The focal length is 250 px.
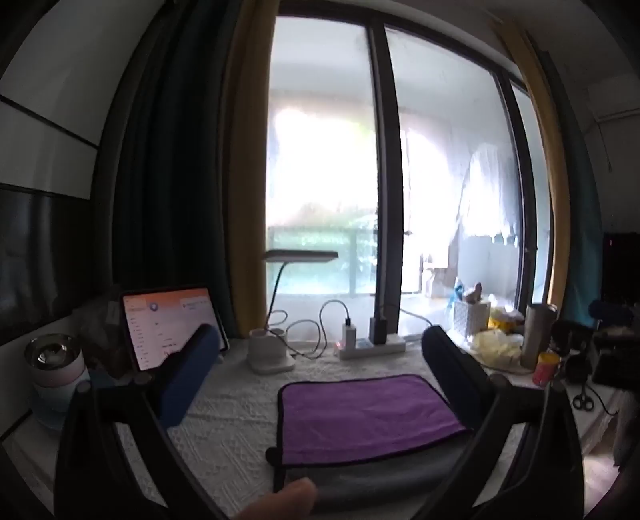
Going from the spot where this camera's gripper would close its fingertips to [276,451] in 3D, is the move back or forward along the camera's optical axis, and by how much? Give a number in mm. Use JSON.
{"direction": "forward", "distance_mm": 124}

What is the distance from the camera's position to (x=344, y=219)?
0.784 meters

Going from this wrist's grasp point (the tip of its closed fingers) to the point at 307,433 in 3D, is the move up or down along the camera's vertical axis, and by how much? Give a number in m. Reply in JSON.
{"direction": "down", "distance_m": 0.227}

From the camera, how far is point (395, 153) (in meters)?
0.752

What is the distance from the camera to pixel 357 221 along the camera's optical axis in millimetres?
793

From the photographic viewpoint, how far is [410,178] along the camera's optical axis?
0.785 metres

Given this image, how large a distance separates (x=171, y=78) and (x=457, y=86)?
116.6 centimetres

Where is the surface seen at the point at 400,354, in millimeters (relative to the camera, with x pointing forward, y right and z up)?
(587, 219, -251)

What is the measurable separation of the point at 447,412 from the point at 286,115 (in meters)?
0.908

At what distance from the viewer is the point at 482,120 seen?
843 millimetres

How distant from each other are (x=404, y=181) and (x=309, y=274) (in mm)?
453

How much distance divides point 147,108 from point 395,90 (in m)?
0.844

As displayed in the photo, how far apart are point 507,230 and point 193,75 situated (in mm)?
1401

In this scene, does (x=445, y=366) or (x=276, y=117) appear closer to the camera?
(x=445, y=366)

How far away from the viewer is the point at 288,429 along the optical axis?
1.005 feet

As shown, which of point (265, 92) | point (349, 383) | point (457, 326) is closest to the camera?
point (349, 383)

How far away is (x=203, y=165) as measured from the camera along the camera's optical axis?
0.509 meters

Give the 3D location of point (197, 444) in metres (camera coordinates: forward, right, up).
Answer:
(0.241, -0.170, -0.263)

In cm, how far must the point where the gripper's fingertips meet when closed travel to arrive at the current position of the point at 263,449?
27.5

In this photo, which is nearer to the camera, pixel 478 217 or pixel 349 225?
pixel 349 225

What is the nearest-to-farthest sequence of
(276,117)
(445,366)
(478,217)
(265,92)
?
1. (445,366)
2. (265,92)
3. (276,117)
4. (478,217)

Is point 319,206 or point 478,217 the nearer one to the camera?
point 319,206

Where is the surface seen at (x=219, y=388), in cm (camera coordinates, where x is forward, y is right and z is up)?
(40.0, -19.0, -25.1)

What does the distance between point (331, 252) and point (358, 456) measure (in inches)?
14.11

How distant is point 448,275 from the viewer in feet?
2.835

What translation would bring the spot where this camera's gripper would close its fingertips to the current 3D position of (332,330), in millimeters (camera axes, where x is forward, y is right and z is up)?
(671, 49, -205)

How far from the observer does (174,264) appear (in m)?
0.570
